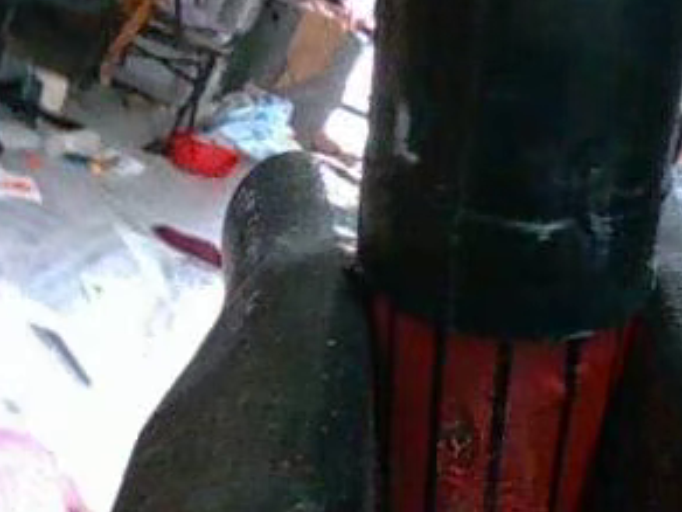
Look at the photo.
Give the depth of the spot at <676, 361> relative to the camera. Roughly 0.064 m.
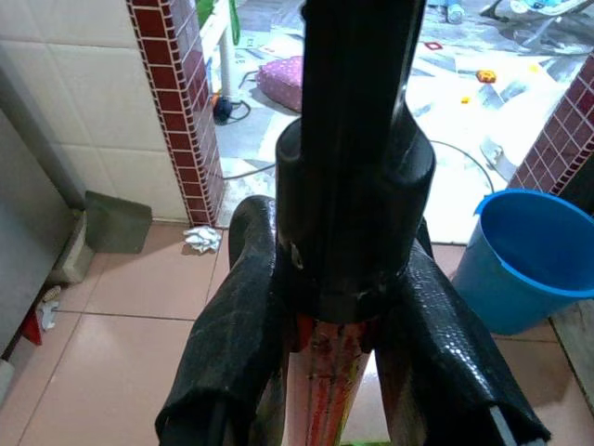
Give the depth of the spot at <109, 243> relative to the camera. Roughly 0.985 m.
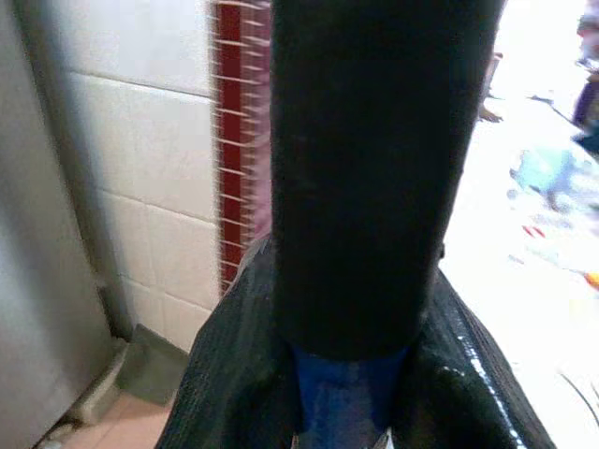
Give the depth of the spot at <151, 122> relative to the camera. Roughly 0.641 m.
